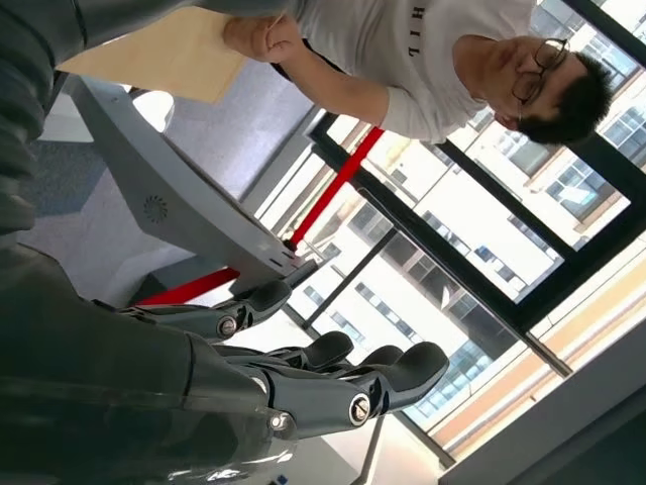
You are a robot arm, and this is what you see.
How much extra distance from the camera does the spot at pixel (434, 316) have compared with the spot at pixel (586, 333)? Roughly 0.54 m farther from the camera.
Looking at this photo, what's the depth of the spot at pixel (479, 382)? About 3.60 m.
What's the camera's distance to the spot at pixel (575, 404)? Approximately 2.76 m.
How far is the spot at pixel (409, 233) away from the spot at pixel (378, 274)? Best guess: 0.52 m.
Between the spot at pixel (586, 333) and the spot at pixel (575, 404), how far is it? I get 0.63 m.
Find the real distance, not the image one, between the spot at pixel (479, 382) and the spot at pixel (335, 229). The distance is about 1.80 m.
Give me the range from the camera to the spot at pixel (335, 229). Depth: 3.99 m.
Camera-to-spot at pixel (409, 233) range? It's roughly 3.55 m from the lens.
